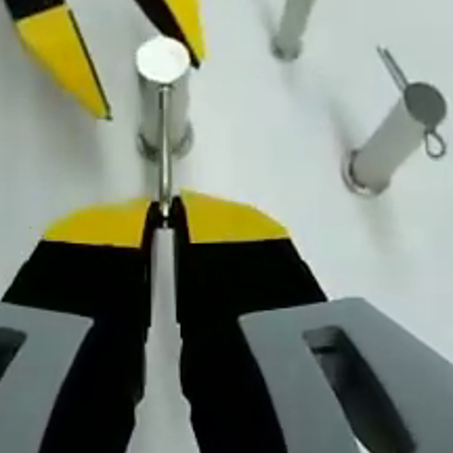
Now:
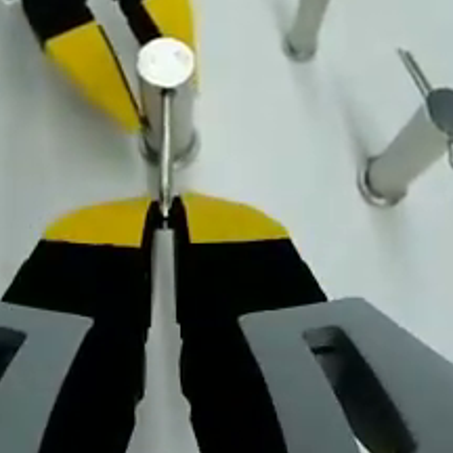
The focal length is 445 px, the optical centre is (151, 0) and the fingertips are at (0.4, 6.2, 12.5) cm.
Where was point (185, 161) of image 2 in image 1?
[179, 155]
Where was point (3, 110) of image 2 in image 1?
[2, 112]
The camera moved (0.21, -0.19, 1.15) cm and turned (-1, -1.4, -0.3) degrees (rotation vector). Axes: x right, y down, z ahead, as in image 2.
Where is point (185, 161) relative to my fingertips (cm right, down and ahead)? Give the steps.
Match in image 1: (179, 155)
Lens distortion: small
Without the rotation = (179, 155) rotated by (1, 1.4, 0.3) degrees = (189, 147)
Disparity in y = 147 - 161 = -14 px
Pixels from centre = 147 - 0 = 147 px
Depth = (focal length * move down - pixels from centre * move ahead) / disparity = (445 * (-0.19) - 147 * 1.15) / (-14) = (-84.55 - 169.05) / (-14) = -253.6 / (-14) = 18.1 cm
Right of the camera: about 1.5 cm
Down from the camera: about 6.9 cm
Offset = (right, down, depth) - fingertips = (1.5, 6.9, 18.1) - (0.4, 6.2, 12.5) = (1.1, 0.7, 5.6) cm
Between the fingers? no
